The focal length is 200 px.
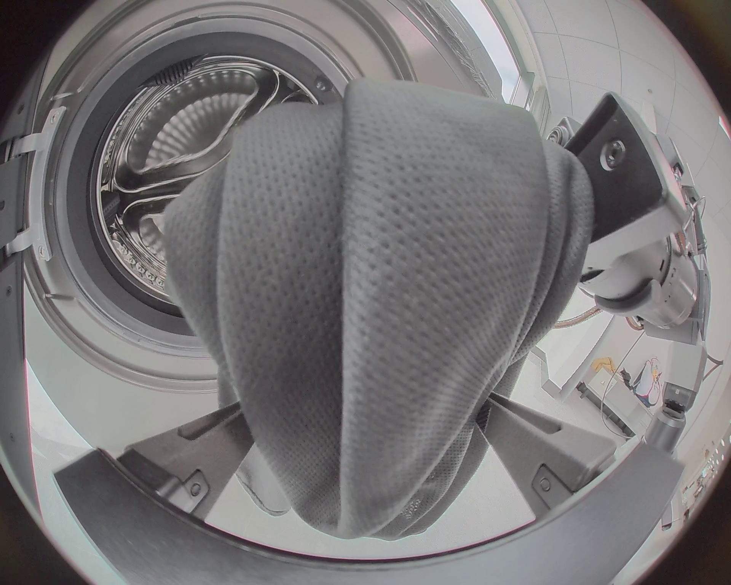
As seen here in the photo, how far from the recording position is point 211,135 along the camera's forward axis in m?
0.247

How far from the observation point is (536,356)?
5.461 feet

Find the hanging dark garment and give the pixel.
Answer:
(366, 290)

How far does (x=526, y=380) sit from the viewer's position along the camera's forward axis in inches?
48.07
